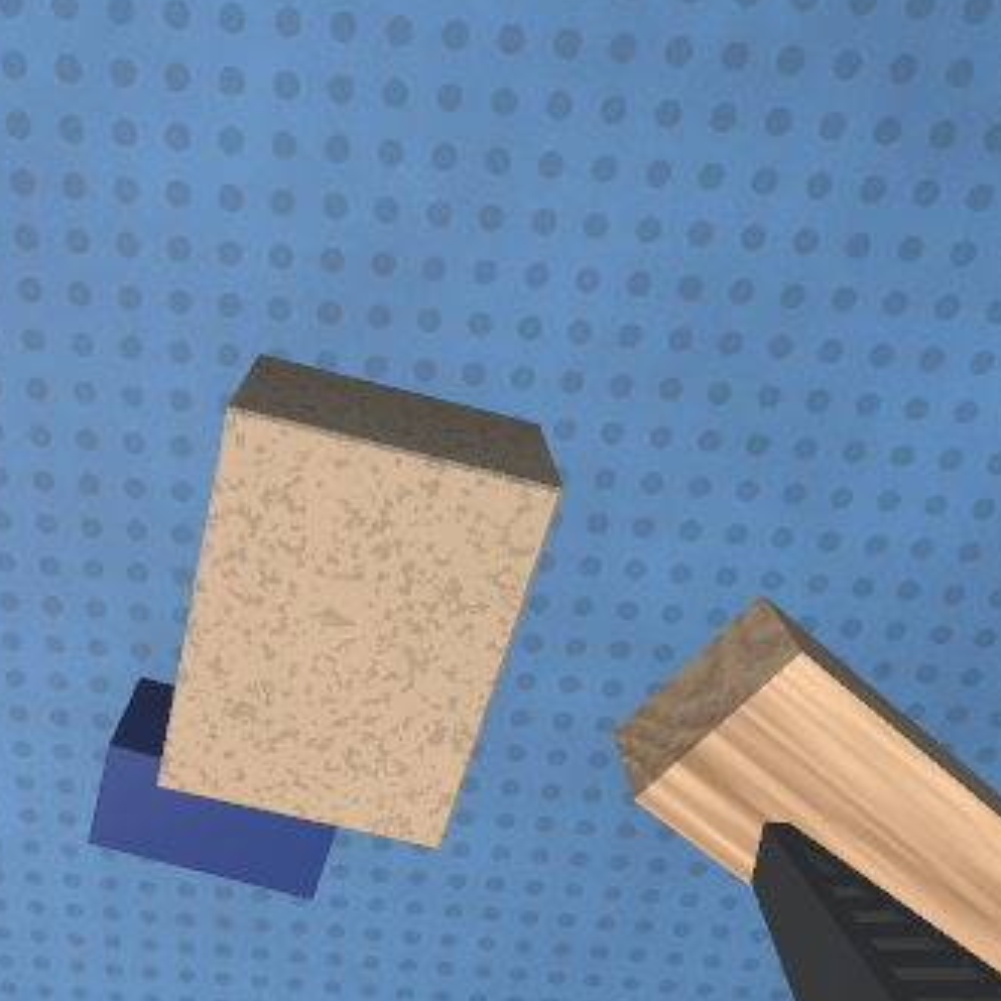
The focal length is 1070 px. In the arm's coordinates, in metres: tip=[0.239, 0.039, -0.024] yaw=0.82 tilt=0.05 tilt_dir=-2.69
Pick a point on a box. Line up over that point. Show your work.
Box: at (355, 600)
Spot straight below the gripper: (375, 630)
Offset right in the picture ≈ -0.004 m
Offset up in the picture ≈ 0.006 m
Picture right, in the arm's axes = (cos(yaw), sin(yaw)) = (cos(0.82), sin(0.82)) = (0.682, 0.731)
Picture up, in the arm's axes = (-sin(yaw), cos(yaw)) = (-0.731, 0.682)
Move = offset right × picture right + offset up × picture up = -0.004 × (0.682, 0.731) + 0.006 × (-0.731, 0.682) = (-0.007, 0.001) m
Target = tip + move = (0.239, 0.039) + (-0.007, 0.001) = (0.232, 0.040) m
Length of the move = √((-0.007)² + 0.001²) = 0.007 m
Lined up already (within 0.02 m)? 0.007 < 0.02, so yes
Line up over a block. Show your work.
Block: at (195, 821)
Spot straight below the gripper: (375, 630)
Offset right in the picture ≈ -0.039 m
Offset up in the picture ≈ -0.054 m
Picture right, in the arm's axes = (cos(yaw), sin(yaw)) = (cos(0.82), sin(0.82)) = (0.682, 0.731)
Picture up, in the arm's axes = (-sin(yaw), cos(yaw)) = (-0.731, 0.682)
Move = offset right × picture right + offset up × picture up = -0.039 × (0.682, 0.731) + (-0.054) × (-0.731, 0.682) = (0.013, -0.065) m
Target = tip + move = (0.239, 0.039) + (0.013, -0.065) = (0.252, -0.026) m
Length of the move = √(0.013² + (-0.065)²) = 0.066 m
Lined up already (within 0.02 m)? 0.066 ≥ 0.02, so no
